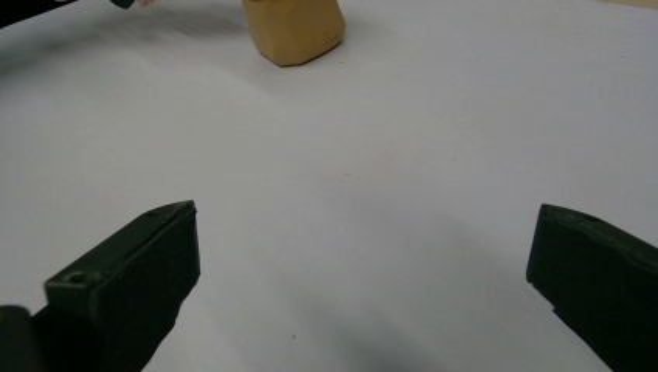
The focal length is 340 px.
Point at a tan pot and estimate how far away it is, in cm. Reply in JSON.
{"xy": [295, 27], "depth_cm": 26.8}
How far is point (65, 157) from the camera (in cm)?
26.1
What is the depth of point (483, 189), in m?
0.18
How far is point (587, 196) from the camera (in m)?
0.17
